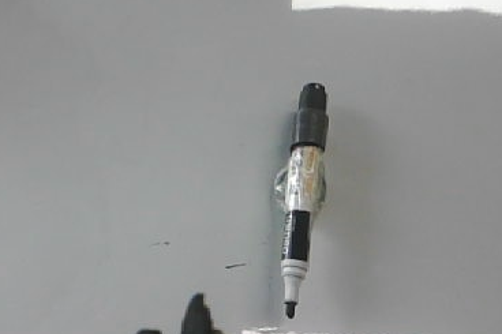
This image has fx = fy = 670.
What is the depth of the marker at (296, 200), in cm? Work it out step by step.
Physical size ≈ 2.7 cm
Edges: (276, 200), (324, 201)
Size in pixels = sqrt((324 - 276)^2 + (201 - 200)^2) = 48 px
Depth = focal length * physical size / size in pixels = 670 * 2.7 / 48 = 37.7 cm
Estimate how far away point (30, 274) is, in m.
0.381
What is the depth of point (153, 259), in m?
0.383
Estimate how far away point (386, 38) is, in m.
0.418
